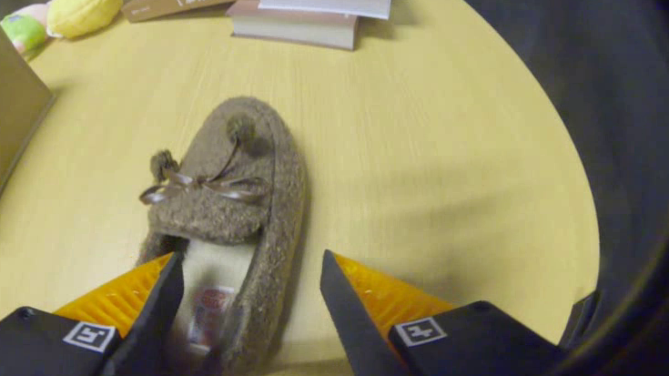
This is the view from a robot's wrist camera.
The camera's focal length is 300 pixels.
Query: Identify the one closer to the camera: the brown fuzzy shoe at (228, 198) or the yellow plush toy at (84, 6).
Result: brown fuzzy shoe
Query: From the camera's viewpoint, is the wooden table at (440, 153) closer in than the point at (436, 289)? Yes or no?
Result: no
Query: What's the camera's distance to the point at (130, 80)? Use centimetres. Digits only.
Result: 29
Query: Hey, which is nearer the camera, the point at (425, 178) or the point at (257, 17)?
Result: point at (425, 178)
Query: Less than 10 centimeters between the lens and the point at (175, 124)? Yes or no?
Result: no
